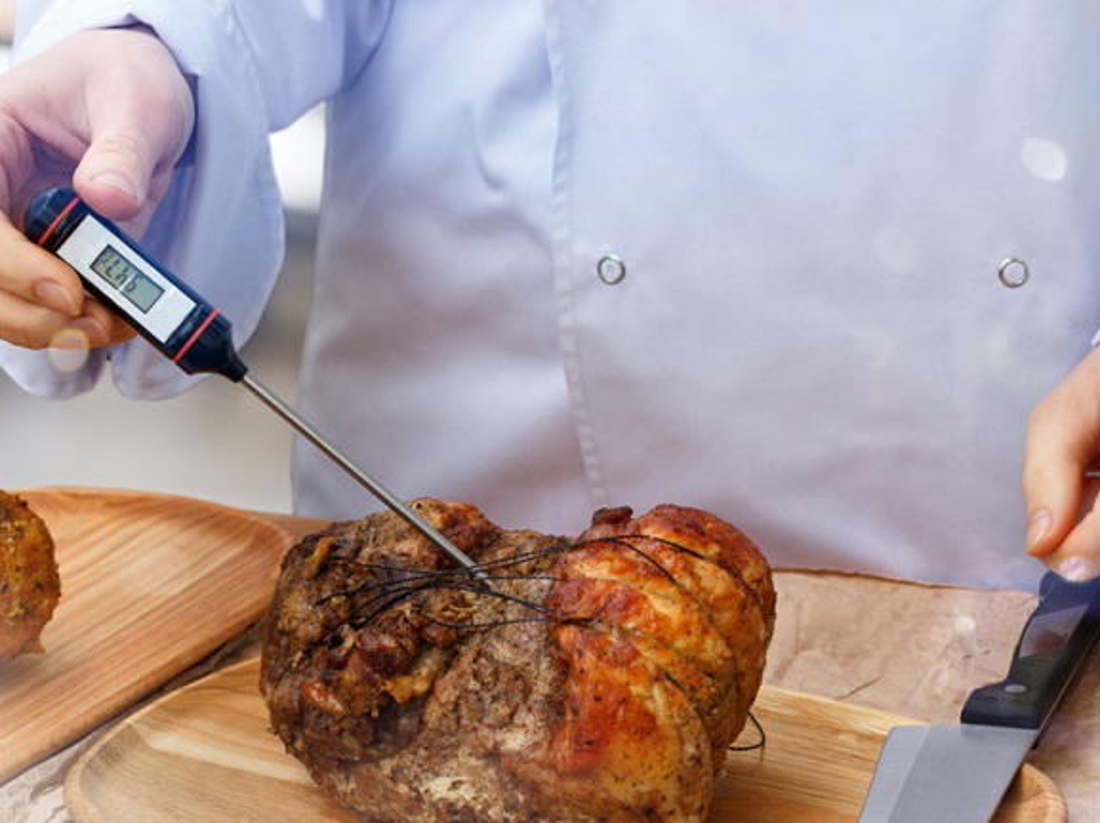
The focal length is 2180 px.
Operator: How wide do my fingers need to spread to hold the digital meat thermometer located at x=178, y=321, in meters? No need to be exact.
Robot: About 0.02 meters across.
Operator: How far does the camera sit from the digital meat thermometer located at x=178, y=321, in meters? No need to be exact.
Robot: Depth: 0.73 meters.
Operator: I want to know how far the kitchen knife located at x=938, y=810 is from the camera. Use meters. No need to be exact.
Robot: It's about 0.74 meters away.
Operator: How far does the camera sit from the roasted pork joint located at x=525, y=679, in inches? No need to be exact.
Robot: 30 inches, roughly.
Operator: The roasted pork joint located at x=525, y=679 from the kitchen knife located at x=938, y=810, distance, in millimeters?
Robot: Roughly 147 millimeters.
